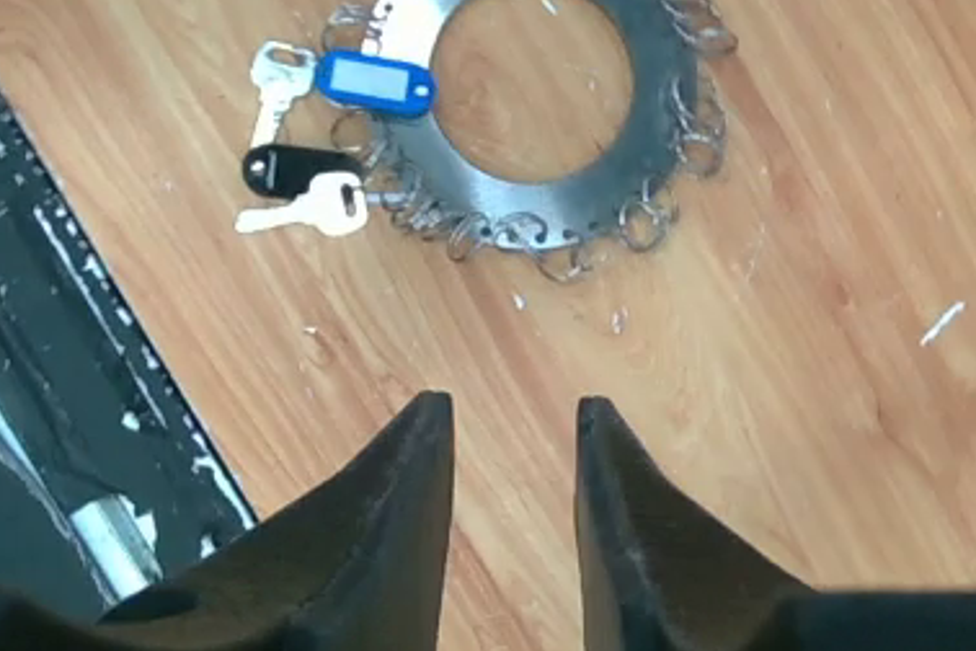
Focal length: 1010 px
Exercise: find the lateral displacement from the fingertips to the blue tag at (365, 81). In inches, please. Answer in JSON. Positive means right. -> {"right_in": -2.8}
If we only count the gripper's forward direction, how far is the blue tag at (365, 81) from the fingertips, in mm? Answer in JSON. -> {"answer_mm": 243}
